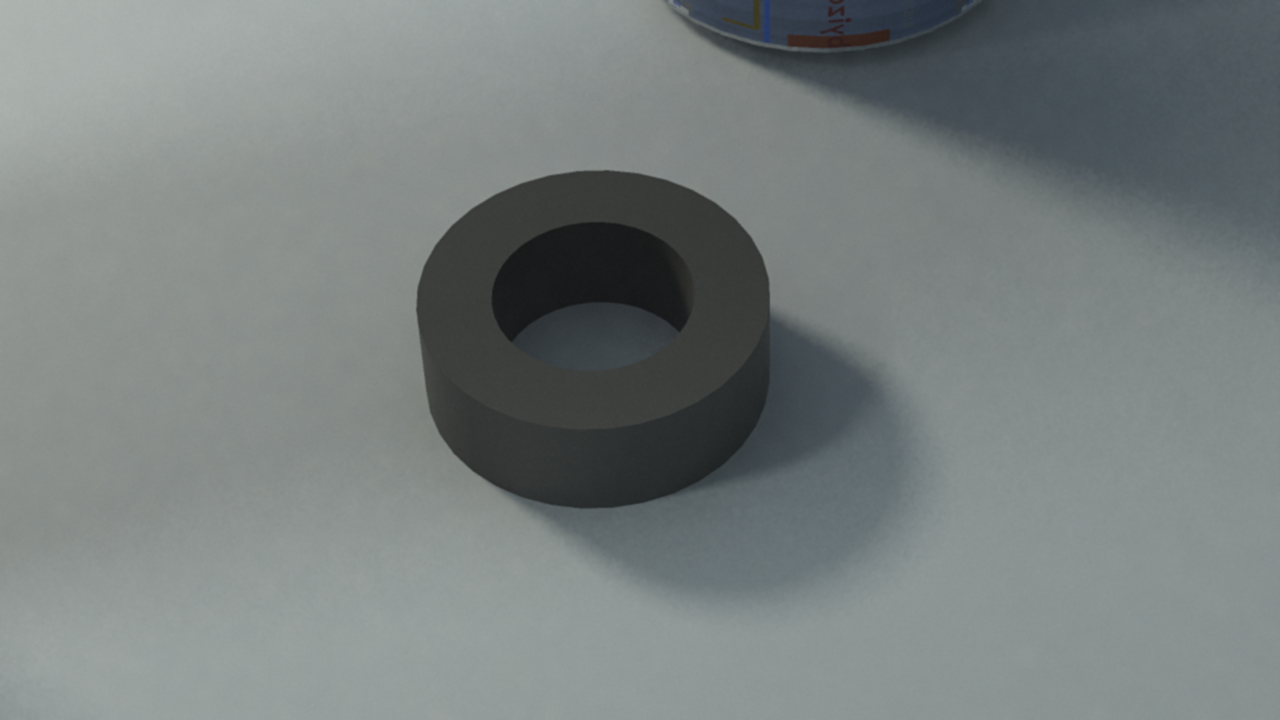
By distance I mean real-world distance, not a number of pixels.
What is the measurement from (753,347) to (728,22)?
89 mm

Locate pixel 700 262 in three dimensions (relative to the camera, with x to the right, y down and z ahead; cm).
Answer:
(1.0, -1.5, 46.8)

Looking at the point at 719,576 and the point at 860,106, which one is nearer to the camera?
the point at 719,576

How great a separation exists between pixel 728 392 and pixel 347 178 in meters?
0.09

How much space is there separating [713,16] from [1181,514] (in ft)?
0.42

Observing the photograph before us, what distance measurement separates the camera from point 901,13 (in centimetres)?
51.8

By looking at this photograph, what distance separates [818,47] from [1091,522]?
111 mm

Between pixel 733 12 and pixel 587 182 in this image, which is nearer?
pixel 587 182

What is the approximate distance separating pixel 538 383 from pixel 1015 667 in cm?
8.4

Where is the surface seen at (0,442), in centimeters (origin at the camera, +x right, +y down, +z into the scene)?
(-10.2, 1.3, 47.2)

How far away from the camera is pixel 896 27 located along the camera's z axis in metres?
0.52

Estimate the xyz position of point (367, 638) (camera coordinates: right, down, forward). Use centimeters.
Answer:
(-4.1, 4.2, 44.4)

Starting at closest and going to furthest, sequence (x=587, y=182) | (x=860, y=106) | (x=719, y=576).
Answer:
(x=719, y=576)
(x=587, y=182)
(x=860, y=106)

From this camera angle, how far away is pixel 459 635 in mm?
444

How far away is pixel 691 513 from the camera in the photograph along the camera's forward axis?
45.8 cm

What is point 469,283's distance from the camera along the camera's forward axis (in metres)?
0.47

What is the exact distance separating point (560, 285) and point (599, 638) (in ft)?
0.22

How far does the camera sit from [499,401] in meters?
0.45

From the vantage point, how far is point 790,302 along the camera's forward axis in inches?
19.19

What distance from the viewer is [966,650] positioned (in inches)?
17.30

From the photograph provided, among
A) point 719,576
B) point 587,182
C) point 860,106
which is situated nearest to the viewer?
point 719,576

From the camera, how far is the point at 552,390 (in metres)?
0.45
